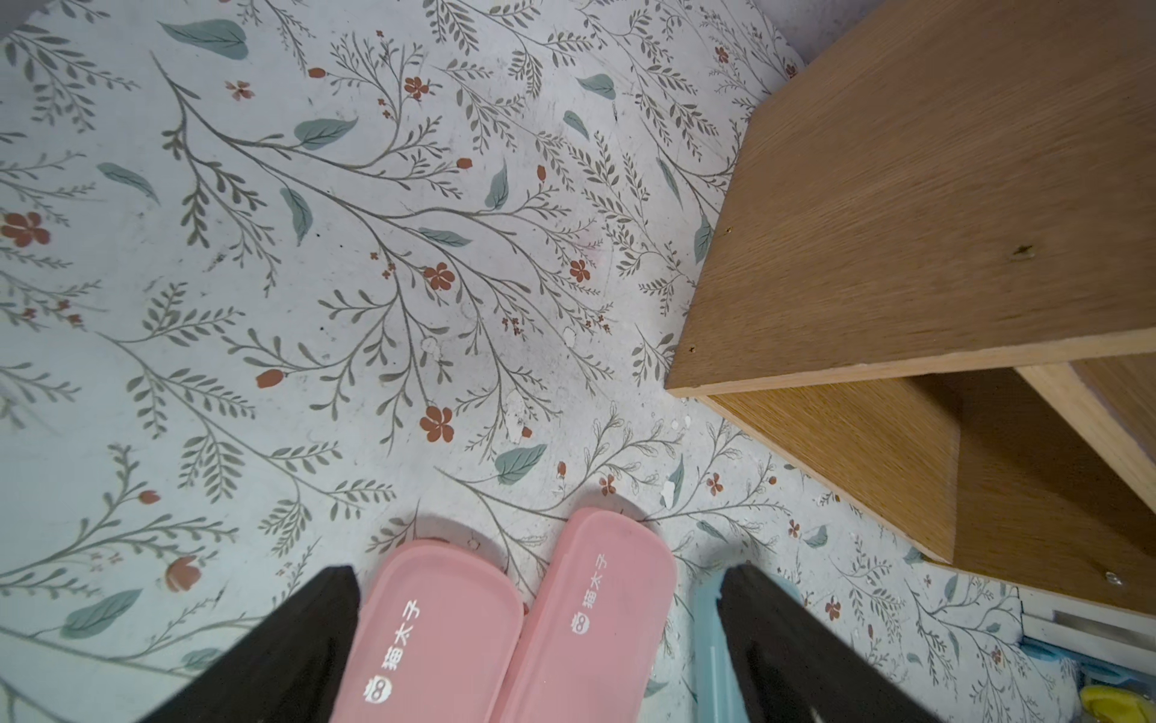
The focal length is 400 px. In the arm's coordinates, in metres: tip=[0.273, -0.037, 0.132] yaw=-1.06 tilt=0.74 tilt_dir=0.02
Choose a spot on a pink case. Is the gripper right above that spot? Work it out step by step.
Pink case: at (592, 636)
Spot straight below the gripper: (454, 503)
Error right in the picture ≈ 0.069 m
Error up in the picture ≈ -0.064 m
Picture right, in the arm's axes = (cos(yaw), sin(yaw)) = (cos(-1.06), sin(-1.06)) = (0.489, -0.872)
Picture up, in the arm's axes = (-sin(yaw), cos(yaw)) = (0.872, 0.489)
Move = error right · picture right + error up · picture up = 0.069 · (0.489, -0.872) + (-0.064) · (0.872, 0.489) = (-0.022, -0.091) m
New position = tip + move = (0.273, -0.037) + (-0.022, -0.091) = (0.251, -0.128) m
Length of the move = √((-0.022)² + (-0.091)²) = 0.094 m
Lined up (within 0.02 m)? 0.094 ≥ 0.02, so no
